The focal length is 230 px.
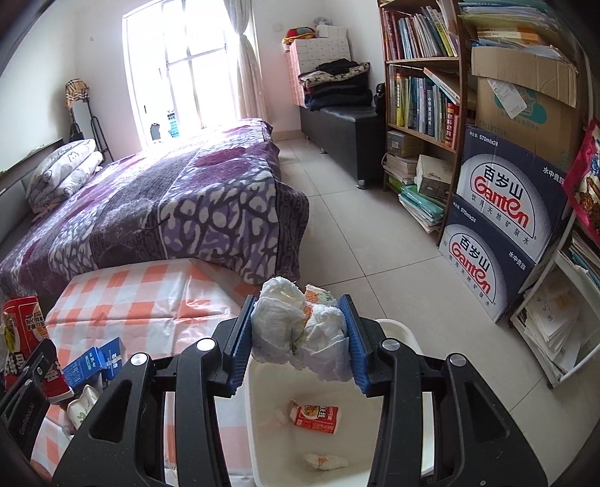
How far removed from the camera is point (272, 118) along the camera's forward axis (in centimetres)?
213.3

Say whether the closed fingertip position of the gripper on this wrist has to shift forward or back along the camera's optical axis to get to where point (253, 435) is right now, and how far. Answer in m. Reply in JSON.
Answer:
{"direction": "forward", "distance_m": 0.057}

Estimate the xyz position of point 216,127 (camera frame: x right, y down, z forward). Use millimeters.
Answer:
(-607, -845, 1437)

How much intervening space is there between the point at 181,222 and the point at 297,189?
871 mm

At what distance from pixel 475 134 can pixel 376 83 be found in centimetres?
117.1

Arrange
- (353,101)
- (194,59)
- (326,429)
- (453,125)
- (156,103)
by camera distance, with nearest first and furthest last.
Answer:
(326,429)
(453,125)
(353,101)
(194,59)
(156,103)

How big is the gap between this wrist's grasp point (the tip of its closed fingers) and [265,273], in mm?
383

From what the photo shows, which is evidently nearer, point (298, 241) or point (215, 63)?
point (298, 241)

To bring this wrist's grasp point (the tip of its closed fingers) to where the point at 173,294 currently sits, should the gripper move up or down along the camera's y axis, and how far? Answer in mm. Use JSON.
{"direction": "down", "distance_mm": 54}

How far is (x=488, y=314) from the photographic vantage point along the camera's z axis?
50.8cm

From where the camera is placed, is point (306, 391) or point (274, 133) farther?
point (274, 133)

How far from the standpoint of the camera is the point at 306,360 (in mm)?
90

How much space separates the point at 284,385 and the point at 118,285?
1.336 feet

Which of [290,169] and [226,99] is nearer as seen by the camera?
[290,169]

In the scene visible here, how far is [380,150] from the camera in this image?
1.019 metres

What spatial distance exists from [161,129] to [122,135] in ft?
1.626

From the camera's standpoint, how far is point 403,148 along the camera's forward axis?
87.3 centimetres

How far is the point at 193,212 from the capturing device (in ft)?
1.531

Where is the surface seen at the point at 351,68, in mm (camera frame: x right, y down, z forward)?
(380, -1299, 1312)

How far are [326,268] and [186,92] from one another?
239.1 cm

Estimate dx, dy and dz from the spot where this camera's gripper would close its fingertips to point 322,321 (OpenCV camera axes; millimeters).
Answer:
(8, -3, -34)

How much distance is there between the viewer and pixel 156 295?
0.366m

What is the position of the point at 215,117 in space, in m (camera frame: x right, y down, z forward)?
(-0.922, -1.375, 2.106)

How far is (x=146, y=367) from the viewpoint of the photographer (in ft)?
0.188

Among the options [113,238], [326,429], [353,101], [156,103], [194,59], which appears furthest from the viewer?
[156,103]

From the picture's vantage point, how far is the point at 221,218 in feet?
1.541

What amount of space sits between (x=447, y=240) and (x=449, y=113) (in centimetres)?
43.2
